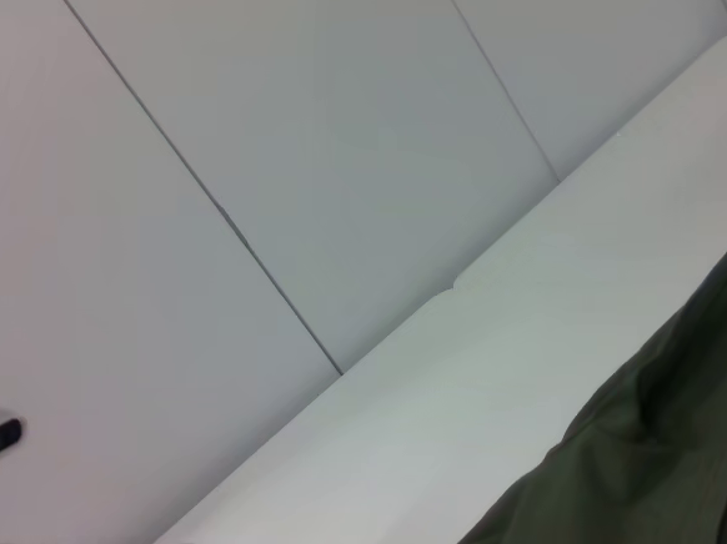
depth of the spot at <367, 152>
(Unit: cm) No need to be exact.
The depth is 89 centimeters.
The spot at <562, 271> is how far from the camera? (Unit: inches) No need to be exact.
Maybe 28 inches.
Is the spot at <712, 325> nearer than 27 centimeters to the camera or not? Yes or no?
No.
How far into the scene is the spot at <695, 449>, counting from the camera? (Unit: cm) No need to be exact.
39 centimeters or so.
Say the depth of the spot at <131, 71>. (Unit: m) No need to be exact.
0.78 meters from the camera.
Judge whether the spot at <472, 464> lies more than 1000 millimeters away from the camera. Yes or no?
No.
